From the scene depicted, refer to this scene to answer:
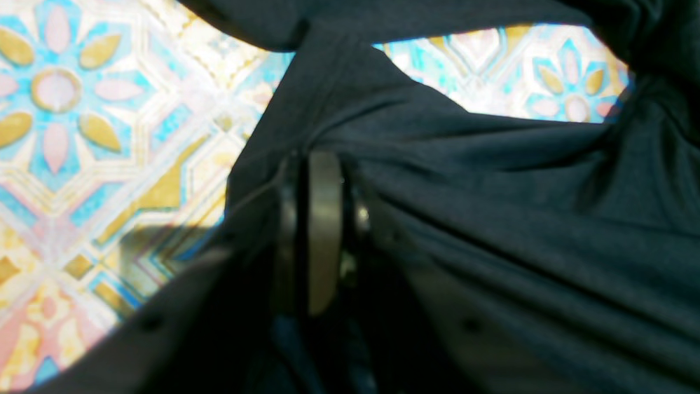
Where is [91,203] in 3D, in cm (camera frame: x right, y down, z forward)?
(-9.4, 0.2, 13.1)

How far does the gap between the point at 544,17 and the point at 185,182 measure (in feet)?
0.64

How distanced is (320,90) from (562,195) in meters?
0.12

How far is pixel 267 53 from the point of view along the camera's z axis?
6.31 inches

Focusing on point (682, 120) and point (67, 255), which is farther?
point (682, 120)

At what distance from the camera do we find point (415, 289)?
71mm

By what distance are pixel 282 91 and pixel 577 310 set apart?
15.1cm

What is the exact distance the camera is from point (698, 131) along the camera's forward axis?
204 millimetres

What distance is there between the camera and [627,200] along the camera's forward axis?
0.18 m

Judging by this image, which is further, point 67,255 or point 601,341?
point 601,341

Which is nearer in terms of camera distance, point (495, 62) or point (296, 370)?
point (296, 370)

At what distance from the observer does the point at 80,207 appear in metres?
0.13

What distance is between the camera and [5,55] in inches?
5.11

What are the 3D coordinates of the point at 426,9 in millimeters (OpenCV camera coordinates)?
(36, -89, 185)

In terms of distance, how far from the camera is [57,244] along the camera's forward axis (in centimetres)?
12.6

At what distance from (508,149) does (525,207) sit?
0.03 metres

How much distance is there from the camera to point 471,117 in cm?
16.7

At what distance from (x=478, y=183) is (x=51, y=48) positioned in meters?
0.18

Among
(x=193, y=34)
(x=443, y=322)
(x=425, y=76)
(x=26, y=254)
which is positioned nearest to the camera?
(x=443, y=322)

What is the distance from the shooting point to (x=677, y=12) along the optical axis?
0.21 metres

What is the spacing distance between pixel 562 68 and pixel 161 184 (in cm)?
20.3

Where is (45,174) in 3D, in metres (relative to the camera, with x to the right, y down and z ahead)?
(-0.109, -0.008, 0.128)

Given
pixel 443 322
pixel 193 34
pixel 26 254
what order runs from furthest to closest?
pixel 193 34 → pixel 26 254 → pixel 443 322
